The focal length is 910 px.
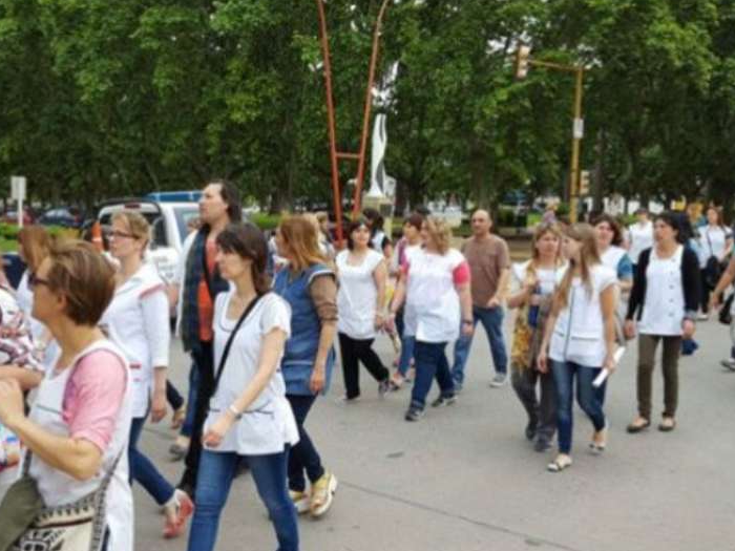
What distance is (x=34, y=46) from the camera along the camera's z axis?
35.6m

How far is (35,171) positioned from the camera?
44.4m

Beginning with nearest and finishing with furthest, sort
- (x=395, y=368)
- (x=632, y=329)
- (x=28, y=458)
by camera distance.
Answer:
(x=28, y=458) → (x=632, y=329) → (x=395, y=368)

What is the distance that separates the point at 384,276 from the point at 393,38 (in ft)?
73.1

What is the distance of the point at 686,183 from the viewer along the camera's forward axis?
45.6 metres

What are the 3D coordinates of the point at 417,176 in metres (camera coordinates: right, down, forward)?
(2.24, -4.43, 40.91)

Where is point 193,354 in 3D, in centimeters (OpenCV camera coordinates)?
(-101, 46, 532)

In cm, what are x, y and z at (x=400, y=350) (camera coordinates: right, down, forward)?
(34, 78, 946)

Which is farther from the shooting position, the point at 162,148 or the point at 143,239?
the point at 162,148

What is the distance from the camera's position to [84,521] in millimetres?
2468

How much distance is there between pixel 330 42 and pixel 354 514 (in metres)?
24.5

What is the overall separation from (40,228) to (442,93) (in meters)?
22.4

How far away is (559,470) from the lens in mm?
5935

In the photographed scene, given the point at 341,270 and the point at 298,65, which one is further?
the point at 298,65

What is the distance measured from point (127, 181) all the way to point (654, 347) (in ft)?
119

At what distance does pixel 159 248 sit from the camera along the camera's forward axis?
39.9 feet

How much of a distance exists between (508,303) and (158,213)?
7.05 m

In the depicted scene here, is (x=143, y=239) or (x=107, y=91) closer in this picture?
(x=143, y=239)

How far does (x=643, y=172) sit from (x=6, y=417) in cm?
4768

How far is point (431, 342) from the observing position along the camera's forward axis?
710cm

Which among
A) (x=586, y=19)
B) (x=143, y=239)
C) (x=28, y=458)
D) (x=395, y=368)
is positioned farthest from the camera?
(x=586, y=19)

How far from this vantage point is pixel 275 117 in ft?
97.0

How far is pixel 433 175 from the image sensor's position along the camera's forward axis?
3418 cm
